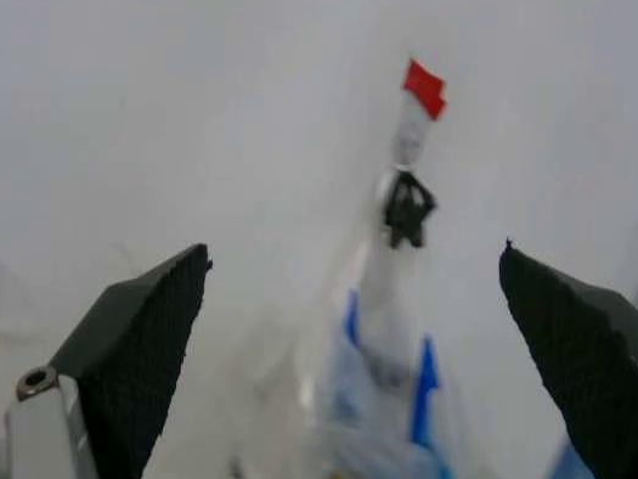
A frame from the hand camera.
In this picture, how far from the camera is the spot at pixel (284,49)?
About 0.378 meters.
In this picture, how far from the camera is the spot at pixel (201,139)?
About 0.370 meters.
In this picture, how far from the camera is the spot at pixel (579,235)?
About 0.567 meters.
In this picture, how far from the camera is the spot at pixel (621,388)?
About 0.081 meters.
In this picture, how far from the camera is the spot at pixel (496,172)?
About 0.493 meters.
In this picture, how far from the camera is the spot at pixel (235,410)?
About 0.437 meters.
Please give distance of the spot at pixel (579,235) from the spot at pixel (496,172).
Somewhere around 0.183 meters.
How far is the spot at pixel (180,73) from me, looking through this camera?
Looks like 0.353 meters.
